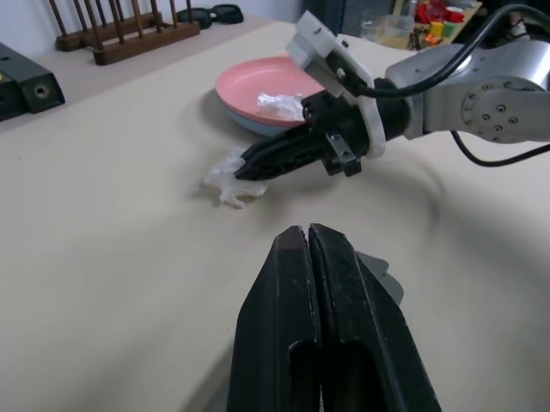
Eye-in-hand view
* **light blue plate (x, y):** (248, 124)
* **the spot at (394, 210) distance from lens:** 29cm
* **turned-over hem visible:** false
* **the spot at (164, 210) z-depth:** 28cm
* **the crumpled white wad at pixel (230, 179) depth:** 29cm
